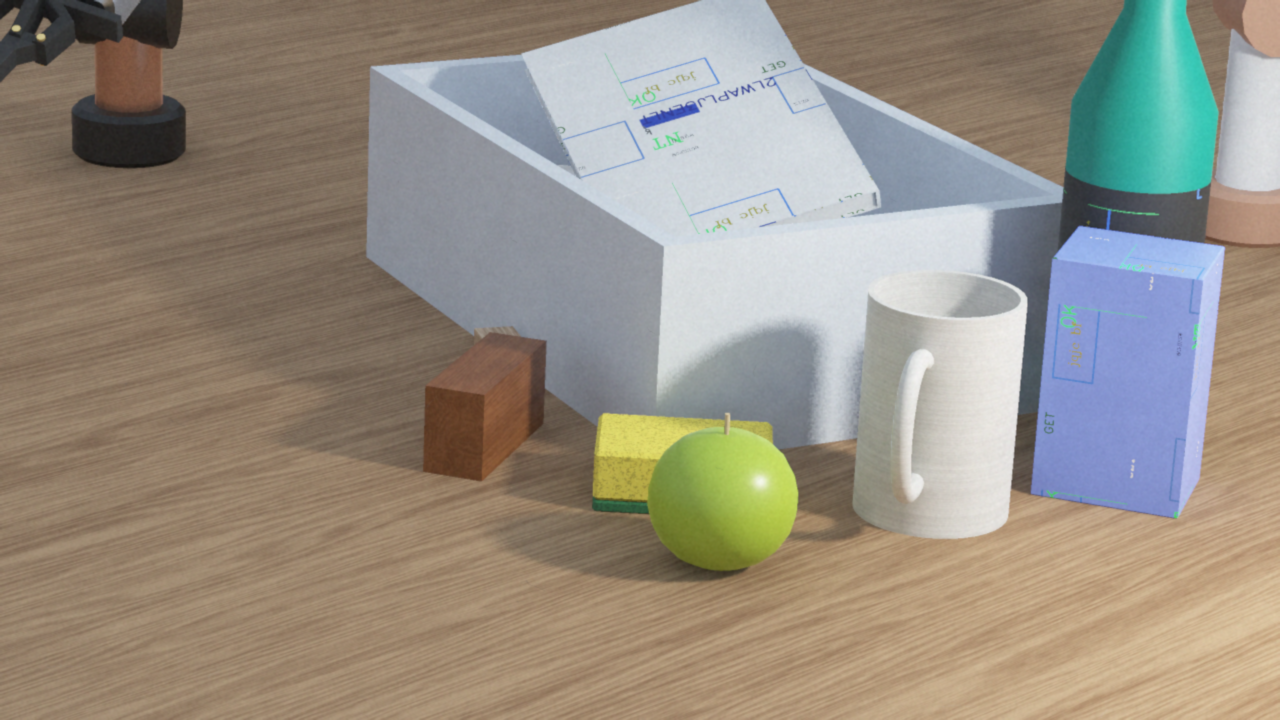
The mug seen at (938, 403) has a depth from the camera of 161 cm.
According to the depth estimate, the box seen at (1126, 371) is 165 cm from the camera.
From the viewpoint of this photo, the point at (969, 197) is 186 cm away.
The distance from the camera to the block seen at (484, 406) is 166 cm.
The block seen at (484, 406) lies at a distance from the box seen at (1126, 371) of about 32 cm.
